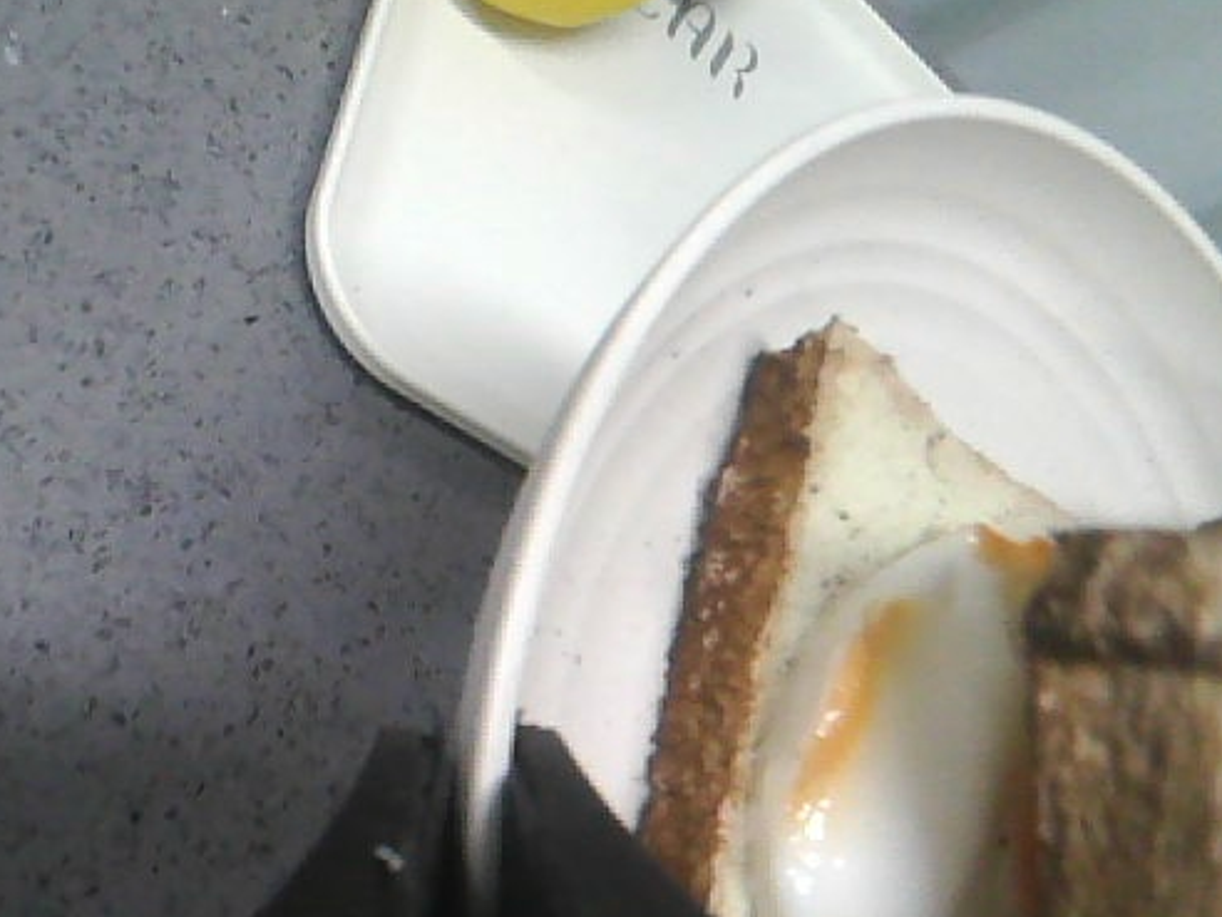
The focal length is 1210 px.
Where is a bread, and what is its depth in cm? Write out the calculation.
Pixel: (845, 470)
Edges: (644, 814), (928, 409)
Size in the image = sqrt((928 - 644)**2 + (814 - 409)**2) = 495 px
Physical size ~ 7.0 cm
Distance = focal length * physical size / size in the image = 1210 * 7.0 / 495 = 17.1 cm
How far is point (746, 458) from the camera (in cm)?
16.6
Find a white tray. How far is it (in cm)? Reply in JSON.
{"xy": [515, 170], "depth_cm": 34.0}
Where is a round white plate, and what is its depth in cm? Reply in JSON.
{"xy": [1076, 331], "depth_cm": 19.6}
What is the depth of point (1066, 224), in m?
0.181
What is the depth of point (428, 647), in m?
0.276
